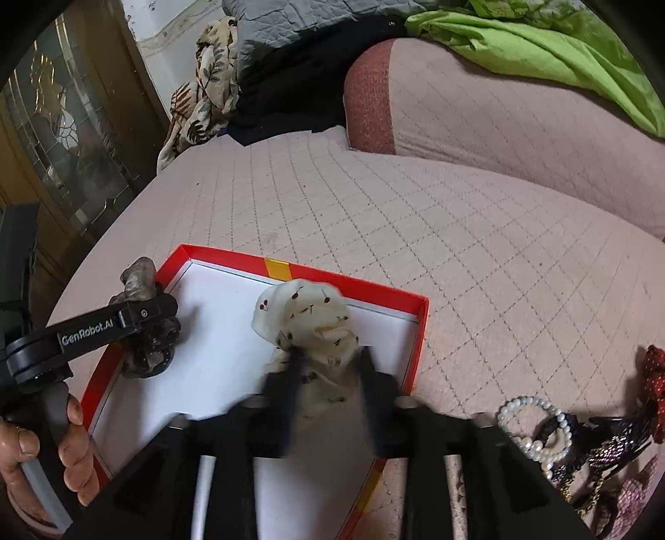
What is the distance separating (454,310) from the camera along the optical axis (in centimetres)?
18.5

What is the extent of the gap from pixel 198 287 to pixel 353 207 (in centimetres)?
19.3

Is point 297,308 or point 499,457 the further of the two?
point 297,308

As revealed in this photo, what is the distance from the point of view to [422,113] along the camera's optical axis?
1.013 ft

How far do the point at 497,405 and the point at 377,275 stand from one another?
0.477 ft

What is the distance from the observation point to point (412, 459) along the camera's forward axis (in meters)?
0.054

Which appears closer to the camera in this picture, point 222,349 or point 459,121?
point 222,349

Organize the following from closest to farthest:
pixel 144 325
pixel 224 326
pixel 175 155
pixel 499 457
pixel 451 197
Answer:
pixel 499 457 < pixel 144 325 < pixel 224 326 < pixel 451 197 < pixel 175 155

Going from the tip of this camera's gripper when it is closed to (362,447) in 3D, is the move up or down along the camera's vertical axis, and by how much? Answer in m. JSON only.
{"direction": "down", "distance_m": 0.063}

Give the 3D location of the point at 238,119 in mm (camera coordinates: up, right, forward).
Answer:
(417, -224, 509)

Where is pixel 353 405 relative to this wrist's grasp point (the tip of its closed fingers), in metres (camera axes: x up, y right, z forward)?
(-0.042, 0.015, 0.026)

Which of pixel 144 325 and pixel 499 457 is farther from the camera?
pixel 144 325

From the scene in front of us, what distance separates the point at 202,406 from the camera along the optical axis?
16.5cm

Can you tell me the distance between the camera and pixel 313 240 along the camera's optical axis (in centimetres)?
26.2

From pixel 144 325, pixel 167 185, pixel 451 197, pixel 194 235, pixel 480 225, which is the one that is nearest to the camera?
pixel 144 325

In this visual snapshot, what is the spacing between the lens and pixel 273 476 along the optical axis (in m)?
0.130

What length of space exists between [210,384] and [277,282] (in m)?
0.104

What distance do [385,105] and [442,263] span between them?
293mm

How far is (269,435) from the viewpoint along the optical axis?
0.230 ft

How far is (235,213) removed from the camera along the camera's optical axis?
12.82 inches

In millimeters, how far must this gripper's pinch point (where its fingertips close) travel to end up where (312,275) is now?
83

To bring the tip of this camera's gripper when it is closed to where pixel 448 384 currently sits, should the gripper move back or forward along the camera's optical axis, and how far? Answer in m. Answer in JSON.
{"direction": "forward", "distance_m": 0.024}

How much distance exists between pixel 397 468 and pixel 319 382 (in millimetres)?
82

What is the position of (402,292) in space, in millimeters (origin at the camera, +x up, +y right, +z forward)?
(-4, 50, 167)

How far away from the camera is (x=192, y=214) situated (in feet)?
1.166

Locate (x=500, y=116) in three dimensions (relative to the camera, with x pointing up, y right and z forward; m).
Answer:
(0.251, 0.254, 0.248)
